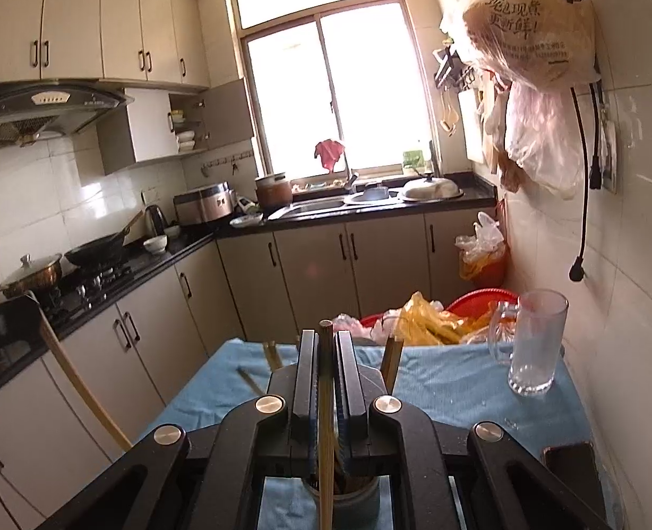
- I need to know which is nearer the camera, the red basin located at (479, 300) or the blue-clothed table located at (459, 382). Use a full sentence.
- From the camera's viewpoint, the closer of the red basin located at (479, 300) and the blue-clothed table located at (459, 382) is the blue-clothed table.
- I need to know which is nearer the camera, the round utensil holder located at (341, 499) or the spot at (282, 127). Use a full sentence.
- From the camera's viewpoint, the closer of the round utensil holder located at (341, 499) and the spot at (282, 127) is the round utensil holder located at (341, 499).
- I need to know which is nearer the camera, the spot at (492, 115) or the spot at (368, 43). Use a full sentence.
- From the camera's viewpoint, the closer of the spot at (492, 115) and the spot at (368, 43) is the spot at (492, 115).
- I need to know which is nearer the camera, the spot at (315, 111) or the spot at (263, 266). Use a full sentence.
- From the camera's viewpoint, the closer of the spot at (315, 111) and the spot at (263, 266) is the spot at (263, 266).
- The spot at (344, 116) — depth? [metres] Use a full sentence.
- From the viewpoint of this photo, the spot at (344, 116) is 1.96 m away.
